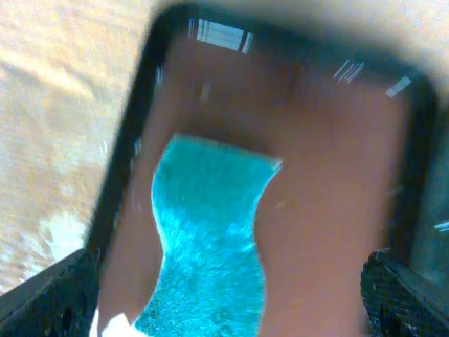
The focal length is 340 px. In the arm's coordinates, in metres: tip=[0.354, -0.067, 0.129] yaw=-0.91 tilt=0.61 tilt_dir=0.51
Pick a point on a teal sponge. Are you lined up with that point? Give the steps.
Teal sponge: at (206, 221)
Where the gripper would land if it went straight down: (209, 231)
Offset right in the picture ≈ -0.003 m
Offset up in the picture ≈ 0.006 m
Picture right, in the arm's axes = (cos(yaw), sin(yaw)) = (cos(-0.91), sin(-0.91)) = (0.614, -0.790)
Picture up, in the arm's axes = (-sin(yaw), cos(yaw)) = (0.790, 0.614)
Move = offset right · picture right + offset up · picture up = -0.003 · (0.614, -0.790) + 0.006 · (0.790, 0.614) = (0.003, 0.006) m
Goal = tip + move = (0.354, -0.067) + (0.003, 0.006) = (0.357, -0.061) m
Length of the move = √(0.003² + 0.006²) = 0.007 m
Lined up (within 0.02 m)? 0.007 < 0.02, so yes
